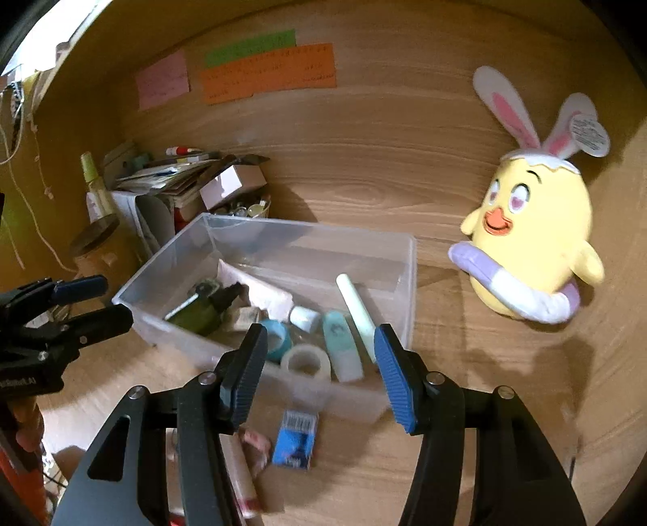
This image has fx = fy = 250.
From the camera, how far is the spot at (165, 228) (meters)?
About 0.310 m.
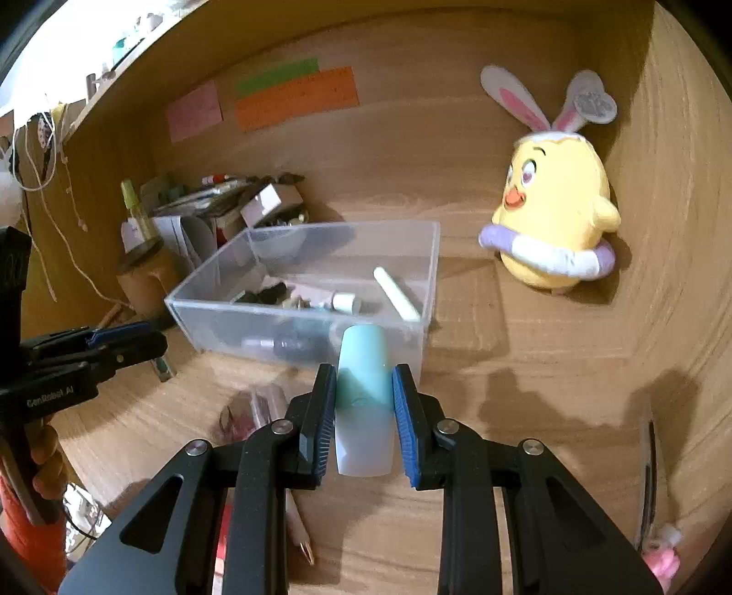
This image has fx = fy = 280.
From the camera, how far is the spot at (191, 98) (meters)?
About 0.342 m.
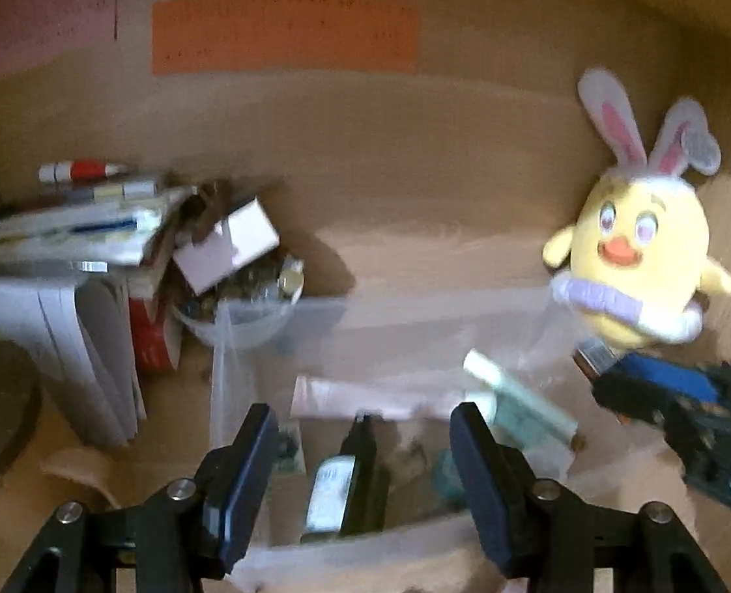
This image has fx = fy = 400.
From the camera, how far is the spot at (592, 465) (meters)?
About 0.249 m.
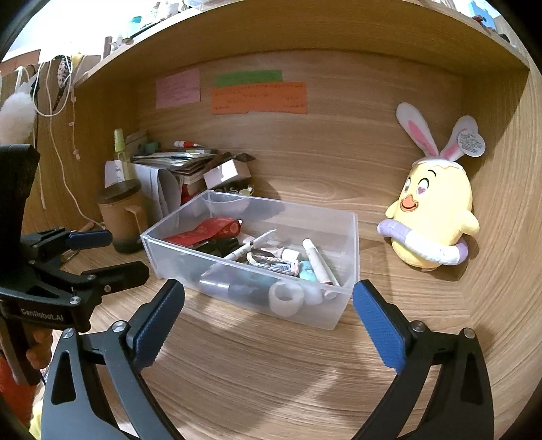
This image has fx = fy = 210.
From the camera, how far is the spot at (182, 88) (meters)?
About 0.391 m.
